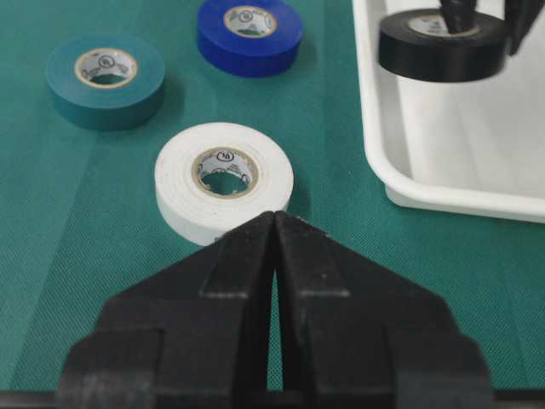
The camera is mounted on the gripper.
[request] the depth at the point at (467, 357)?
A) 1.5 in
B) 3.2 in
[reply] B) 3.2 in
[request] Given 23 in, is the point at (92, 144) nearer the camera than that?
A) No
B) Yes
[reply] B) Yes
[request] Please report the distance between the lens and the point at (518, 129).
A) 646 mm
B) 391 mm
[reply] B) 391 mm
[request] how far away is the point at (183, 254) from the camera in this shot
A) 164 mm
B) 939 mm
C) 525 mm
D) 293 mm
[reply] D) 293 mm
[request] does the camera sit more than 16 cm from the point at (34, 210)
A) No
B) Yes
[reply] B) Yes
